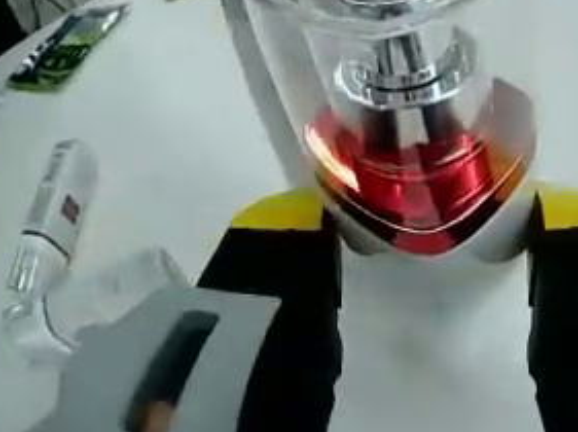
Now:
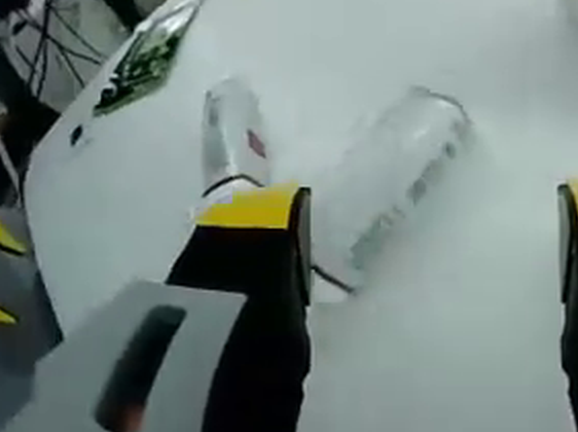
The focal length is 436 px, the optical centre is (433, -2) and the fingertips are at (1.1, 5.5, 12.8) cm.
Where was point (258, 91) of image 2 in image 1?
[106, 152]
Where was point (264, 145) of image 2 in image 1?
[80, 211]
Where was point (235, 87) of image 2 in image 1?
[81, 147]
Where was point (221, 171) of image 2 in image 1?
[36, 223]
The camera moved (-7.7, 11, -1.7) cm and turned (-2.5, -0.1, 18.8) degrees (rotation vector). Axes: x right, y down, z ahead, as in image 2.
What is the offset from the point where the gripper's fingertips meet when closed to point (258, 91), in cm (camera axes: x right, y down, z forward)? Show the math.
Same point in image 1: (106, 152)
Lens distortion: too large to triangulate
Depth ≈ 25.5 cm
Right of the camera ≈ -11.0 cm
Down from the camera ≈ 5.9 cm
From the fingertips = (right, down, depth) − fingertips = (-11.0, 5.9, 25.5) − (1.1, 5.5, 12.8) = (-12.1, 0.4, 12.7) cm
Between the fingers? no
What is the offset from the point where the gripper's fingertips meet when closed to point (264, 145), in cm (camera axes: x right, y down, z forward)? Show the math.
Same point in image 1: (80, 211)
Lens distortion: too large to triangulate
Depth ≈ 20.4 cm
Right of the camera ≈ -8.7 cm
Down from the camera ≈ 7.6 cm
From the fingertips = (right, down, depth) − fingertips = (-8.7, 7.6, 20.4) − (1.1, 5.5, 12.8) = (-9.8, 2.1, 7.6) cm
Between the fingers? no
